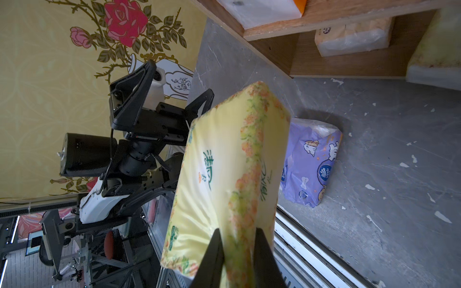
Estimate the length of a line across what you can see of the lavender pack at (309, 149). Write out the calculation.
Actual size ≈ 14.4 cm
Edges: (294, 202), (318, 121)
Size in pixels = sqrt((318 - 294)^2 + (202 - 121)^2) = 84 px
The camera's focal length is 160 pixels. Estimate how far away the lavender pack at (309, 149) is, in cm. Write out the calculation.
Depth = focal length * actual size / size in pixels = 160 * 14.4 / 84 = 27.4 cm
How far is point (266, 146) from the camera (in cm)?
10.1
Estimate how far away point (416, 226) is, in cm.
23.0
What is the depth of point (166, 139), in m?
0.273
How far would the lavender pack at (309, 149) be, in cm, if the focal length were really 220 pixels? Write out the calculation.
Depth = focal length * actual size / size in pixels = 220 * 14.4 / 84 = 37.7 cm
